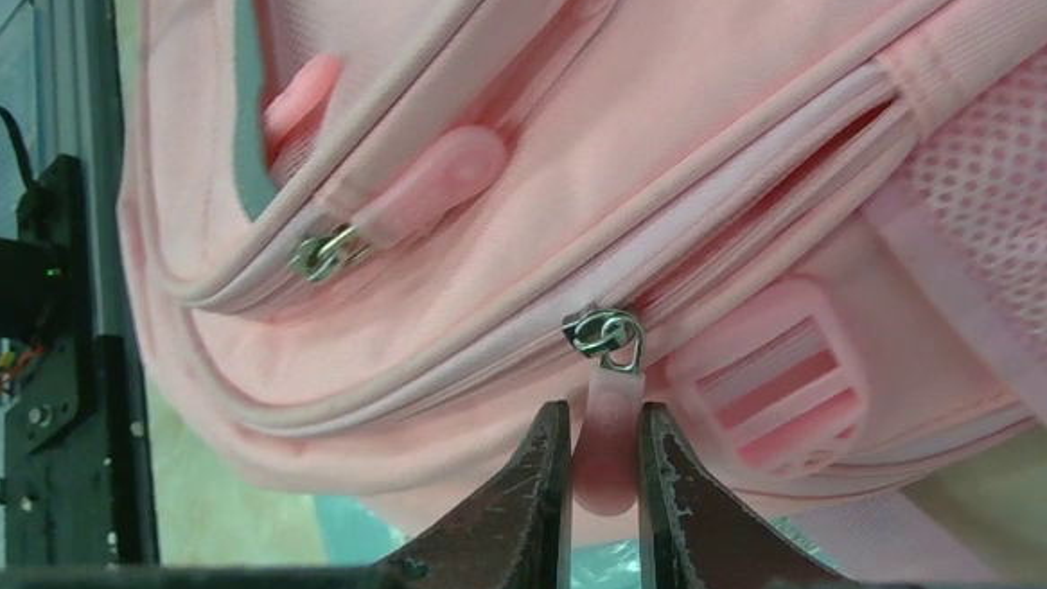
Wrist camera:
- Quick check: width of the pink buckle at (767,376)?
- Around 3.1 centimetres
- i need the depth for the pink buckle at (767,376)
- Around 14.3 centimetres
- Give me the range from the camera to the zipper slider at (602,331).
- Around 13.1 centimetres
